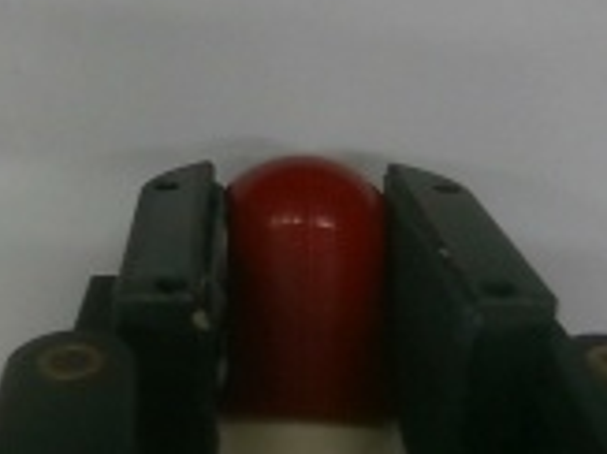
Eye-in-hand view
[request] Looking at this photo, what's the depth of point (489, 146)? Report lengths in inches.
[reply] The camera is 4.8 in from point (489, 146).
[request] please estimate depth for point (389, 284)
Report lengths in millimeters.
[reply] Somewhere near 92 mm.
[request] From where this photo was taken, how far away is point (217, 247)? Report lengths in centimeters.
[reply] Roughly 8.6 cm.
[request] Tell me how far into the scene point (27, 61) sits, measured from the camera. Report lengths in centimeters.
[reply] Close to 11.6 cm.
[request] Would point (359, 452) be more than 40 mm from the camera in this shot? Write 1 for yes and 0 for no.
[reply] 1
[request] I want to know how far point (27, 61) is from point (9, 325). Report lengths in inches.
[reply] Around 1.5 in, point to point.
